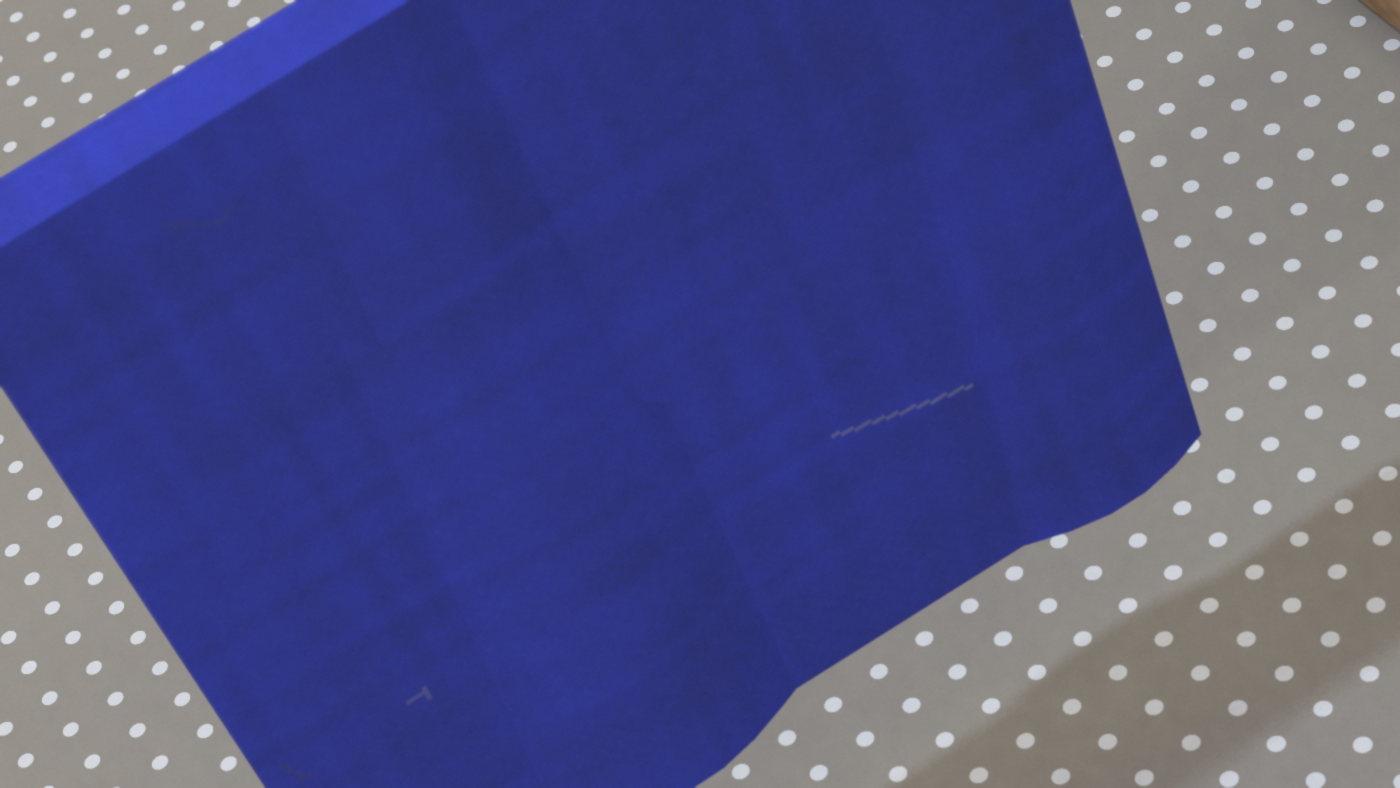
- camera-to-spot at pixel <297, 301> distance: 39 cm
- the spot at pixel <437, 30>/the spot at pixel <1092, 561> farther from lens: The spot at pixel <1092, 561>
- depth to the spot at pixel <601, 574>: 43 cm
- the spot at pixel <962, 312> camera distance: 44 cm
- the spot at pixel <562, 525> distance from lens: 42 cm
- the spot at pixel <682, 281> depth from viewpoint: 41 cm
